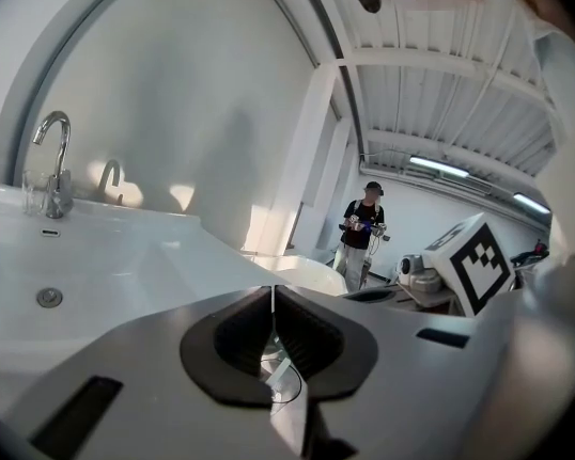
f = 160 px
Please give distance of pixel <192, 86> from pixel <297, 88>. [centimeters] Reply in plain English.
distance from pixel <192, 86> to pixel <297, 88> is roughly 95.3 cm

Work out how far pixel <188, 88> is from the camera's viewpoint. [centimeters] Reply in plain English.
The camera sees pixel <188, 88> at a depth of 44.9 cm.

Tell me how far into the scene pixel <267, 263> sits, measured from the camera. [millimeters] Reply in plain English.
Pixel <267, 263> lies at roughly 1230 mm from the camera.

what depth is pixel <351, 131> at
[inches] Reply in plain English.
The z-distance from the camera to pixel <351, 131> is 88.1 in.

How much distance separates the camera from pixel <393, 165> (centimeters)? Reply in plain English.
The estimated depth of pixel <393, 165> from the camera is 330.7 cm.

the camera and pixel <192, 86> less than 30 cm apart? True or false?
False

